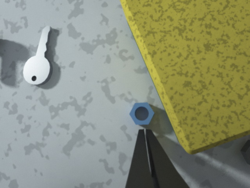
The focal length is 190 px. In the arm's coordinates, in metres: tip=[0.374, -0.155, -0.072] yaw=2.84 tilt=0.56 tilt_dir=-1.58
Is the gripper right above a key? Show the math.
Key: at (40, 61)
Where the gripper would land: (144, 131)
Gap right in the image ≈ -0.072 m
Gap up in the image ≈ 0.047 m
Image right, in the arm's axes = (cos(yaw), sin(yaw)) = (cos(2.84), sin(2.84)) = (-0.955, 0.297)
Image up, in the arm's axes = (-sin(yaw), cos(yaw)) = (-0.297, -0.955)
Move = gap right * image right + gap up * image up = -0.072 * (-0.955, 0.297) + 0.047 * (-0.297, -0.955) = (0.055, -0.066) m
Goal = tip + move = (0.374, -0.155) + (0.055, -0.066) = (0.429, -0.221) m
Length of the move = sqrt(0.055^2 + (-0.066)^2) = 0.086 m
Lined up (within 0.02 m)? 0.086 >= 0.02, so no
